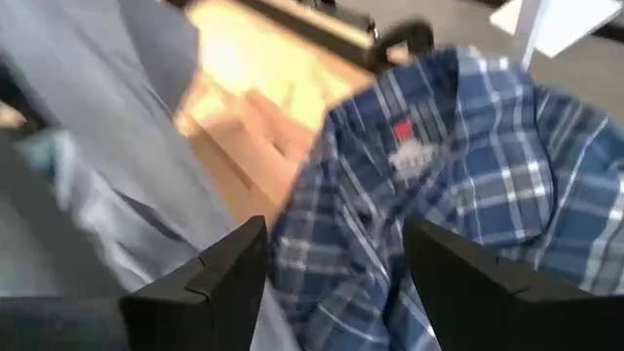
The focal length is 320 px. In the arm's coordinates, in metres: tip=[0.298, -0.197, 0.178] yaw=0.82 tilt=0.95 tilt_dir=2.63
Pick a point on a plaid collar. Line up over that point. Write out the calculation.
Plaid collar: pixel (458, 146)
Going straight down, the gripper lands at: (385, 299)
Gap right in the image ≈ 0.069 m
Gap up in the image ≈ 0.104 m
Image right, in the arm's axes = (cos(yaw), sin(yaw)) = (cos(0.82), sin(0.82)) = (0.682, 0.731)
Image up, in the arm's axes = (-sin(yaw), cos(yaw)) = (-0.731, 0.682)
Move = gap right × image right + gap up × image up = 0.069 × (0.682, 0.731) + 0.104 × (-0.731, 0.682) = (-0.029, 0.121) m
Goal = tip + move = (0.298, -0.197) + (-0.029, 0.121) = (0.269, -0.076) m
Length of the move = √((-0.029)² + 0.121²) = 0.124 m
Already lined up (within 0.02 m)? 0.124 ≥ 0.02, so no
